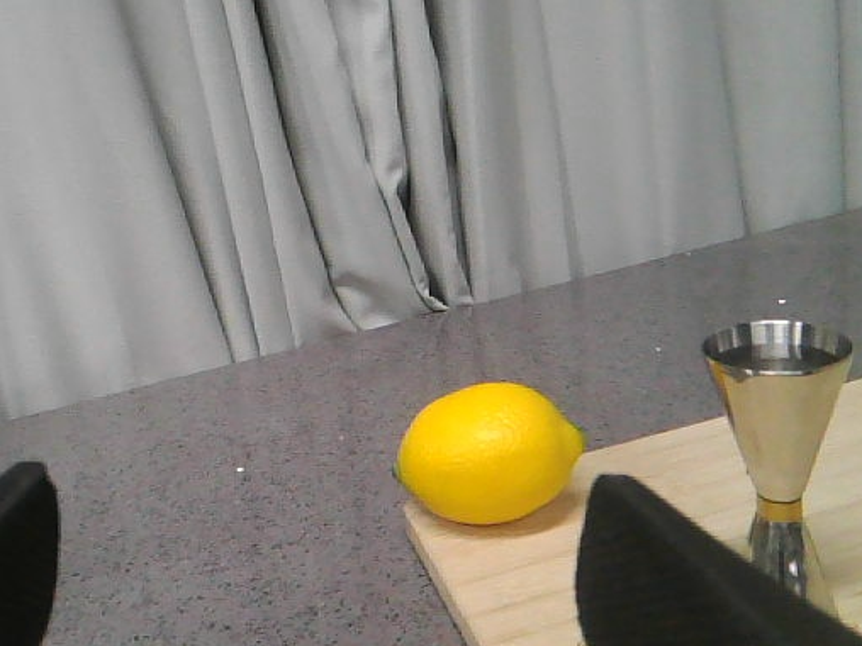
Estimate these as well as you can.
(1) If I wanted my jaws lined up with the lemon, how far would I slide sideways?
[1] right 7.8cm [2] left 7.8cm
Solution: [1]
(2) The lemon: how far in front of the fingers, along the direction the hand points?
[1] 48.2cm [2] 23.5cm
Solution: [2]
